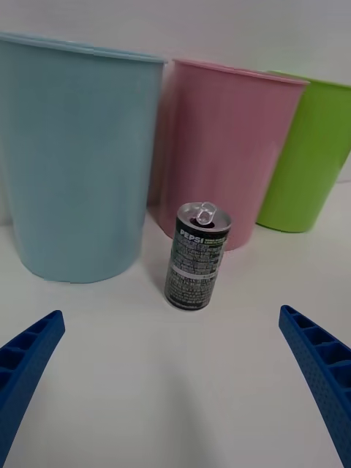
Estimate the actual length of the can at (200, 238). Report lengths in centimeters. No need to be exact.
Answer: Approximately 11 cm.
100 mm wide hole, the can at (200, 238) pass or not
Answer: yes
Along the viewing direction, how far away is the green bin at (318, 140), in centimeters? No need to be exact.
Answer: It's roughly 39 cm from the lens.
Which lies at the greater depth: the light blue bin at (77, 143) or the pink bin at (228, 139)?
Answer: The pink bin is more distant.
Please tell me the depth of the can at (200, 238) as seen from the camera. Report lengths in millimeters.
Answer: I'd estimate 255 mm.
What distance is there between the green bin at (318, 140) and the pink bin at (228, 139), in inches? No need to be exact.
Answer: Estimated: 6 in.
